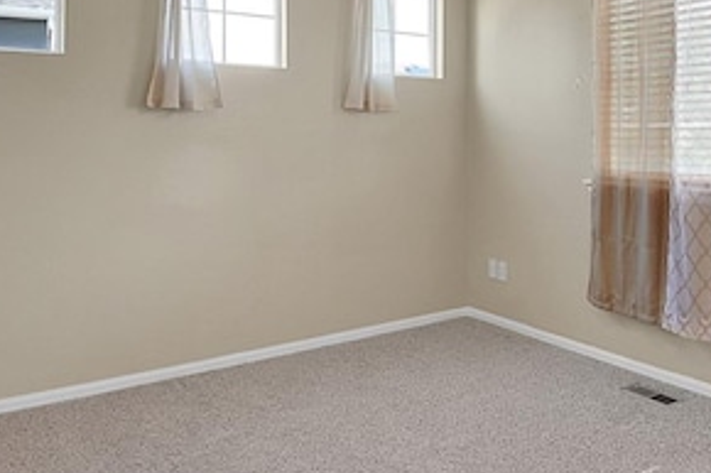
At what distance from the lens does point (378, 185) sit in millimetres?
4621

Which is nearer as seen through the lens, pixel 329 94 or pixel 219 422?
pixel 219 422

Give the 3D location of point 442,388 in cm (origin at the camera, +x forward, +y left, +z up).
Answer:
(370, -45, -74)

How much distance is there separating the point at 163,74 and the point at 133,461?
180 centimetres

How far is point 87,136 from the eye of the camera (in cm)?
382

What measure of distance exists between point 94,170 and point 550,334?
8.62ft

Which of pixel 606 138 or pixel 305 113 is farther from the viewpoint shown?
pixel 305 113

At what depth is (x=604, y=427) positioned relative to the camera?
309 cm

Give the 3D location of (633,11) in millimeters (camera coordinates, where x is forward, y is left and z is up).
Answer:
(3386, -1414, 1149)

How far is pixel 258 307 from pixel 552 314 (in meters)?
1.70

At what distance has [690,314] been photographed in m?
3.26

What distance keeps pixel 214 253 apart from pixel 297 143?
752 mm

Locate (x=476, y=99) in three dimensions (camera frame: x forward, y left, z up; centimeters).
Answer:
(477, -82, 93)

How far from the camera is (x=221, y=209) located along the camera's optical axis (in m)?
4.18

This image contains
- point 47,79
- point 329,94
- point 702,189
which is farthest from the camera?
point 329,94

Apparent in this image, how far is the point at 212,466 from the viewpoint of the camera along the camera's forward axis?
305 centimetres

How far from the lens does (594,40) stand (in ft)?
12.0

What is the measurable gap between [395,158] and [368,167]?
0.21 metres

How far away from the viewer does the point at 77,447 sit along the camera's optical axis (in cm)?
334

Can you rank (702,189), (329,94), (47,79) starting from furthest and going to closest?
(329,94), (47,79), (702,189)

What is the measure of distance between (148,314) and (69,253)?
1.61 feet

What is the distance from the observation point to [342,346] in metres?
4.51

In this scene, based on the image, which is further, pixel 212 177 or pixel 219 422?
pixel 212 177
